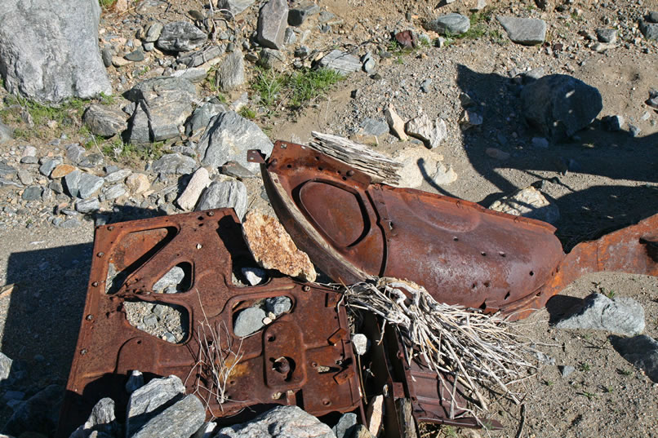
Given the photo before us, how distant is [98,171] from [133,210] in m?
0.64

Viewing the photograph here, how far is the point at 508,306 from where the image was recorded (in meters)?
3.10

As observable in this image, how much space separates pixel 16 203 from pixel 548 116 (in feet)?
16.4

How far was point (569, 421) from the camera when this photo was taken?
111 inches

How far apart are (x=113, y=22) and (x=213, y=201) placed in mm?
3121

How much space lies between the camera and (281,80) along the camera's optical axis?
5691 mm

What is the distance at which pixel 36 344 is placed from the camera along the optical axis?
3.26 metres

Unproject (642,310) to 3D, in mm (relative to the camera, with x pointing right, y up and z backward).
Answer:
(2027, -592, -3373)

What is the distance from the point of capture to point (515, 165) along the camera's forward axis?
16.8ft

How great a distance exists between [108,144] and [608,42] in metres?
5.89

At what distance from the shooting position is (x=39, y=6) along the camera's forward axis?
510cm

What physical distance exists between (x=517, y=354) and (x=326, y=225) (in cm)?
136

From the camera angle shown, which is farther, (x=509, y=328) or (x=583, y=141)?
(x=583, y=141)

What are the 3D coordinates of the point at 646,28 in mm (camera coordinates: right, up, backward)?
(3966, 2373, -6500)

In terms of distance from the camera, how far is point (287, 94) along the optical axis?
558 cm

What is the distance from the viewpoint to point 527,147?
212 inches

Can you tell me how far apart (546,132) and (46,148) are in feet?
16.0

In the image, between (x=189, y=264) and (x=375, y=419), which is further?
(x=189, y=264)

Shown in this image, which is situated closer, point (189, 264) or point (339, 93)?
point (189, 264)

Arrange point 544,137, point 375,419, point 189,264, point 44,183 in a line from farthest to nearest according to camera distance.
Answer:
point 544,137
point 44,183
point 189,264
point 375,419

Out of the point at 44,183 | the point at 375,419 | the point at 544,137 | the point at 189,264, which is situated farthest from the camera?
the point at 544,137

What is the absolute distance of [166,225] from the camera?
315 centimetres

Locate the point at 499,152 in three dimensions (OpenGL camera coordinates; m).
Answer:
(1.71, 0.67, -5.25)
